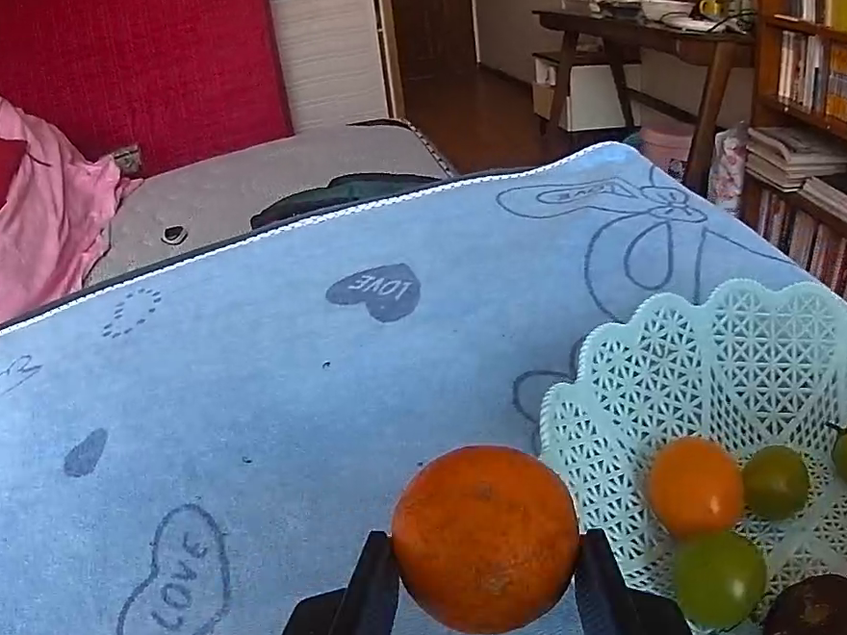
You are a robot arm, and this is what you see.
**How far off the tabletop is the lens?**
It's 8 inches up.

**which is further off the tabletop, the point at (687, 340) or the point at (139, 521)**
The point at (687, 340) is higher.

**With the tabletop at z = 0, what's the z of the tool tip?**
The tips are 4 inches up.

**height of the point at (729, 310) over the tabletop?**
It's 2 inches up.

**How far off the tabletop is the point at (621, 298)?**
Its height is 0 inches.

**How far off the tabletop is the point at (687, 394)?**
It's 1 inch up.

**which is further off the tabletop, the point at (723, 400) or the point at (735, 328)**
It's the point at (735, 328).

